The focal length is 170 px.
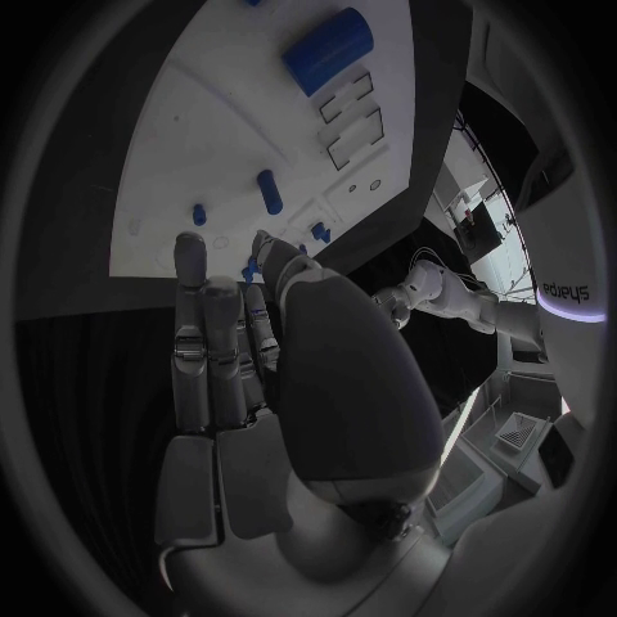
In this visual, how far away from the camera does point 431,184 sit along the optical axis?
333mm

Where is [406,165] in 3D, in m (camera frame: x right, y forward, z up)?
(0.182, 0.237, 0.203)

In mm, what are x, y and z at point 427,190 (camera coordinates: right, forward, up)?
(331, 357, 253)

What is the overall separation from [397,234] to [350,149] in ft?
1.727

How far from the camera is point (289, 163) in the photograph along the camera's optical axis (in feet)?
0.527

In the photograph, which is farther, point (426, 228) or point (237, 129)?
point (426, 228)

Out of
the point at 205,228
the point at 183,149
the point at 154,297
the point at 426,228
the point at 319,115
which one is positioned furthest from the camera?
the point at 426,228

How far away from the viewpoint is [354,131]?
0.453 feet

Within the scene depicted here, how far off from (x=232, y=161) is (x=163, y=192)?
0.204 ft

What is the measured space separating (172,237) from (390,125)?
0.273 metres

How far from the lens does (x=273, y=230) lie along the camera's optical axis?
25.3 cm

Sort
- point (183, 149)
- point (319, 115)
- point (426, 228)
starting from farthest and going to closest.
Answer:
point (426, 228) > point (319, 115) > point (183, 149)

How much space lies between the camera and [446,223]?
117.5cm

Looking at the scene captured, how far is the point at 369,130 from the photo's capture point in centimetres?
14.0

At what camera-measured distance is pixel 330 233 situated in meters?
0.343

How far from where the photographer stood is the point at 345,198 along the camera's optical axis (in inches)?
10.13

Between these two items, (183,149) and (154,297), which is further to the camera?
(154,297)

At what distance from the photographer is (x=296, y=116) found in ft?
0.389

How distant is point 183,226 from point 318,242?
259 mm

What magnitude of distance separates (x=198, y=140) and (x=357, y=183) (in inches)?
8.73

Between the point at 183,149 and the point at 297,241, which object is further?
the point at 297,241

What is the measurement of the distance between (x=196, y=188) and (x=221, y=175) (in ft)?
0.081

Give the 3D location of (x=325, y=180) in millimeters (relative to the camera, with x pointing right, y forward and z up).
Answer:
(29, 207, 136)
